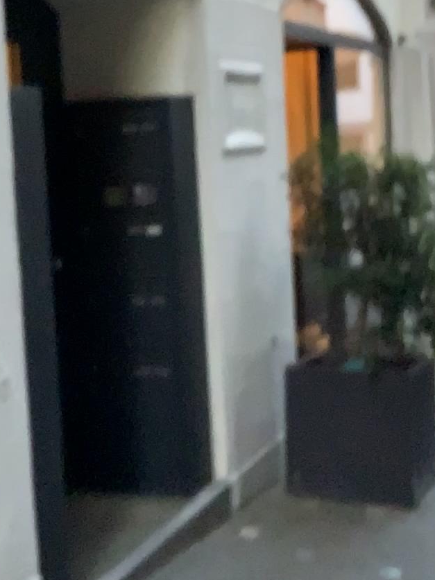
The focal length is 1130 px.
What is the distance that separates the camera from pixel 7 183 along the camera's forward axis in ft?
10.7

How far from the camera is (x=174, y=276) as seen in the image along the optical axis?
477 cm

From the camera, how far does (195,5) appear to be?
4.70 meters

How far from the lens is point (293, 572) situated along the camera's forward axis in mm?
4229

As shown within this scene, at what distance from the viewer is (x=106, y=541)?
4304mm

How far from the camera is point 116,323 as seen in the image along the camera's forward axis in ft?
15.5

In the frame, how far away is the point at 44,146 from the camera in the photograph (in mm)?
4785

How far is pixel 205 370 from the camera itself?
4.88 metres

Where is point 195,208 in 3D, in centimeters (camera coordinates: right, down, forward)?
(-10, -35, 480)

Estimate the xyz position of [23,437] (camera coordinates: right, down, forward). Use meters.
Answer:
(-0.59, 0.45, 3.45)

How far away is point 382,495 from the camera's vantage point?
510 cm
